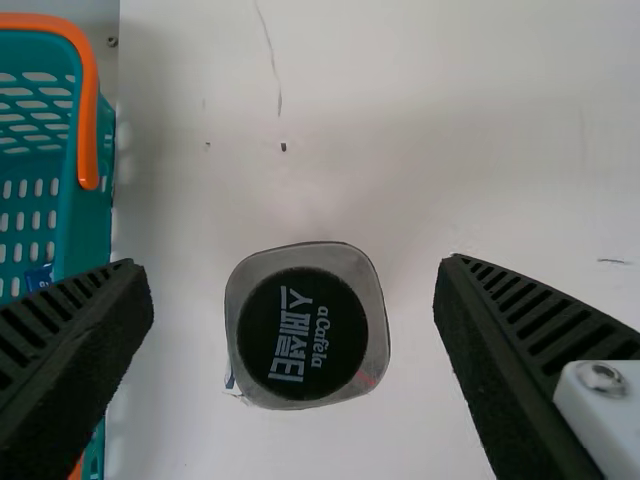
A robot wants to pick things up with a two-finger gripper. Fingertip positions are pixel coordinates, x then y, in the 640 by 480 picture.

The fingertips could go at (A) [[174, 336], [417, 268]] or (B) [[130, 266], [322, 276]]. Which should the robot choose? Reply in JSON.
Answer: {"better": "A", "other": "finger_hits_object"}

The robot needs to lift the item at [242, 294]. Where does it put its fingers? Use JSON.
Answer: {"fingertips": [[208, 349], [395, 307]]}

